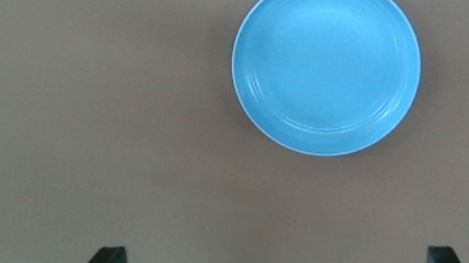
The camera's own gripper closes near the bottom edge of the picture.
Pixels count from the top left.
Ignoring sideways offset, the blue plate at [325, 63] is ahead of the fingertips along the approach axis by 0.390 m.
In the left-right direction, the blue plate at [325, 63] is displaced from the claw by 0.026 m right.
